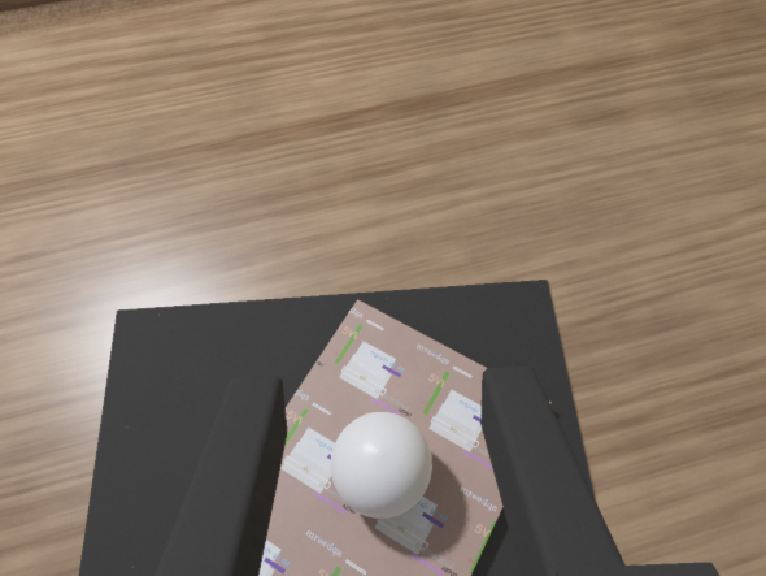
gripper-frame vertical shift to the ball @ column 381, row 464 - Down by 12 centimeters.
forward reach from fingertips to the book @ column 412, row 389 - 21 centimeters.
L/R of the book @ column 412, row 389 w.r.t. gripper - Right.
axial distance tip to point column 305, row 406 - 20 centimeters.
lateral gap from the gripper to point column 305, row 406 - Left by 4 centimeters.
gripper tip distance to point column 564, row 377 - 28 centimeters.
